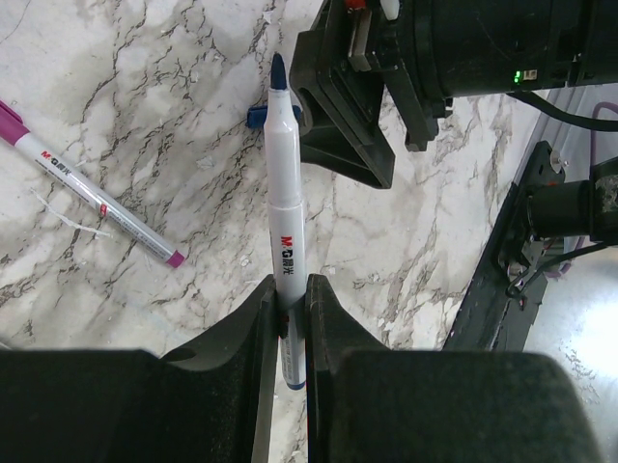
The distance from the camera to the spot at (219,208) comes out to 0.246 m.
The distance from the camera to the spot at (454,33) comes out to 0.143 m.
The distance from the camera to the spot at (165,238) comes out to 0.227 m.
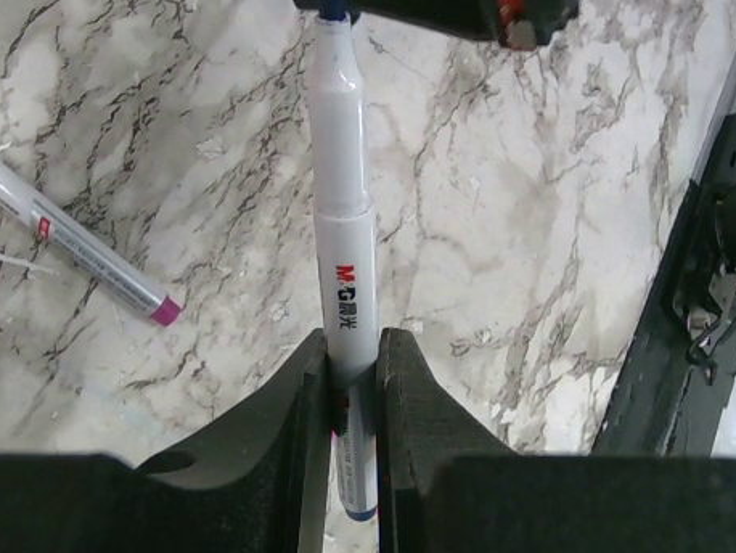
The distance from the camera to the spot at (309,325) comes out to 0.261 m.
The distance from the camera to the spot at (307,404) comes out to 0.100 m.
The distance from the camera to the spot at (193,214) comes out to 0.235 m.
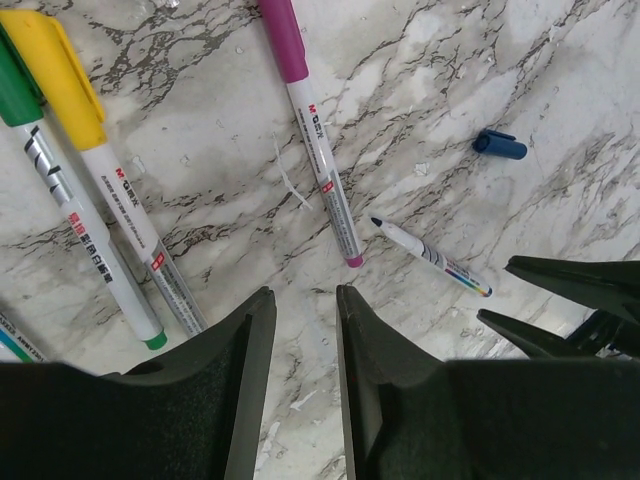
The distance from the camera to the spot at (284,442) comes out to 0.247 m.
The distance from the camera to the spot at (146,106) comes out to 0.144 m.
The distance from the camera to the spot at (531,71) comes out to 0.240 m.
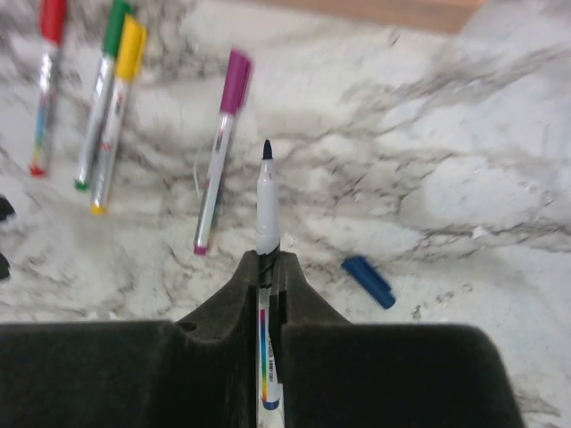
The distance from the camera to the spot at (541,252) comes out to 0.215 m.
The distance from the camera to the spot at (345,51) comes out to 0.222 m.
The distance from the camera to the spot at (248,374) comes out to 0.066 m.
